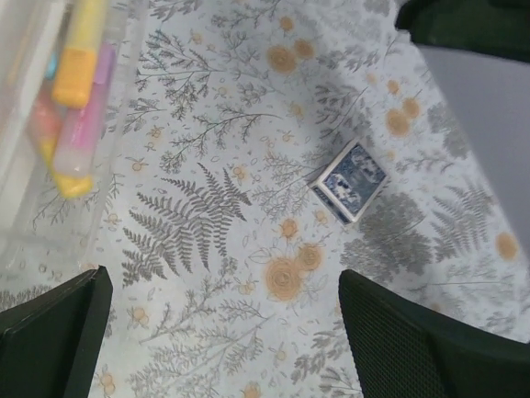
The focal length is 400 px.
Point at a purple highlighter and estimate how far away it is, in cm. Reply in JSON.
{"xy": [84, 120], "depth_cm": 27.0}
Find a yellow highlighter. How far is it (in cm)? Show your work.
Position in the image: (73, 84)
Edges: (64, 48), (97, 55)
Size in pixels = √((97 - 64)² + (55 - 48)²) = 34 px
Physical size ≈ 2.2 cm
Depth = focal length · physical size / size in pixels = 400 · 2.2 / 34 = 25.9 cm
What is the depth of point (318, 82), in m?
0.49
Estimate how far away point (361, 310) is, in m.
0.12
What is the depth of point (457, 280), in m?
0.51
